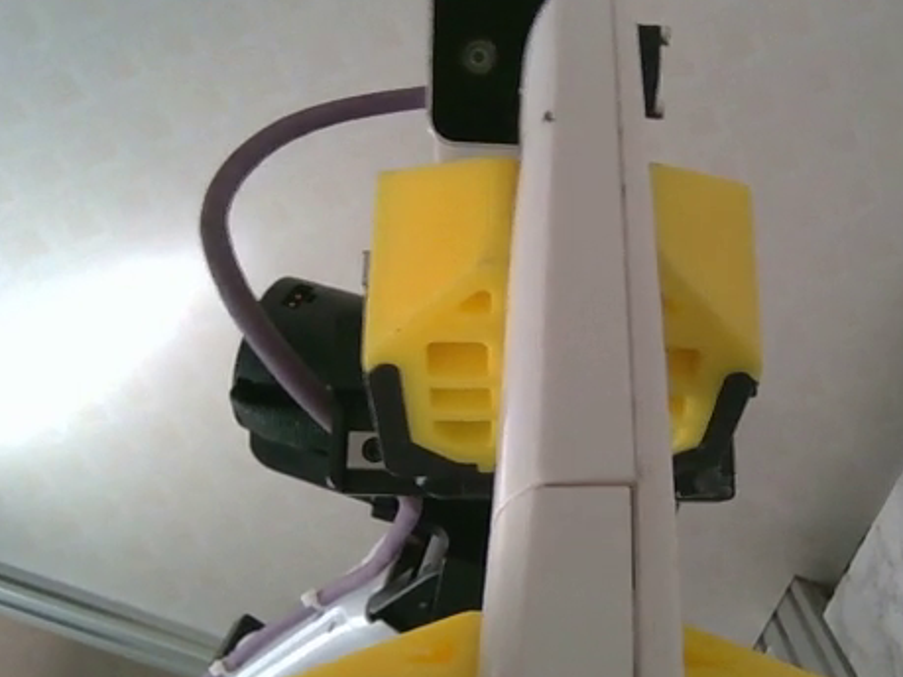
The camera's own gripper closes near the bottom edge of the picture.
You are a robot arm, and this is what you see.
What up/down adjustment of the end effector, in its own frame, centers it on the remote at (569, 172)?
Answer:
5.2 centimeters up
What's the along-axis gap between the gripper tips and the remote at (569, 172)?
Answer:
2.9 centimeters
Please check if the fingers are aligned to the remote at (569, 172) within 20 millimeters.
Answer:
No
